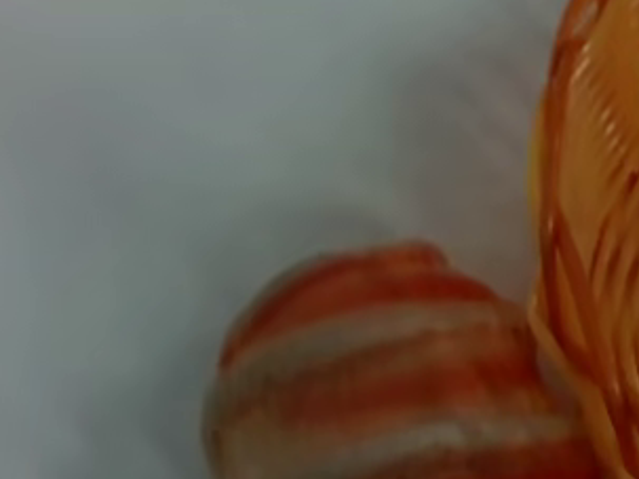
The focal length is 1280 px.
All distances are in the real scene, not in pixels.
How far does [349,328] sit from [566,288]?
0.03 m

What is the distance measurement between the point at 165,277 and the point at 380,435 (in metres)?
0.06

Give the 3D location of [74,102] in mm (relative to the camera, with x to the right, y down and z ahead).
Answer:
(-46, -26, 245)

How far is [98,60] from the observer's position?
9.91 inches

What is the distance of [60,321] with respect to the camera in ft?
0.73

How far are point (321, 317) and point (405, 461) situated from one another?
26 millimetres

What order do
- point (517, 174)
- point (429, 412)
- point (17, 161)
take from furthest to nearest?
point (517, 174) → point (17, 161) → point (429, 412)

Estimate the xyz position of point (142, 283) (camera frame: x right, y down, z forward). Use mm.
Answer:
(-32, 8, 230)

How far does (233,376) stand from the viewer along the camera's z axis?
202 millimetres

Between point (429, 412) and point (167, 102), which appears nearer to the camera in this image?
point (429, 412)

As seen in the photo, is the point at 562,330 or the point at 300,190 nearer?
the point at 562,330

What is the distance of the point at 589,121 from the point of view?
0.761 feet

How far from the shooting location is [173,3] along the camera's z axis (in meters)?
0.26

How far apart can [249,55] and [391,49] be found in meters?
0.03

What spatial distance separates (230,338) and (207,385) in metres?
0.02

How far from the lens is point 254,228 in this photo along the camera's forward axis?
243 millimetres

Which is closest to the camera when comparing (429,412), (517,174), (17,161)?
(429,412)

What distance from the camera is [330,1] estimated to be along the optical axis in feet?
0.90

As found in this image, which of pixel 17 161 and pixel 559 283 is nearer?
pixel 559 283

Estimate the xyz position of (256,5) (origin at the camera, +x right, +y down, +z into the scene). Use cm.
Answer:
(-1.3, -4.8, 26.9)

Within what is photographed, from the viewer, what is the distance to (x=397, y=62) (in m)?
0.27

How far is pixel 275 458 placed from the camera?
194mm

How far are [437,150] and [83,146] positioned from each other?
72 mm
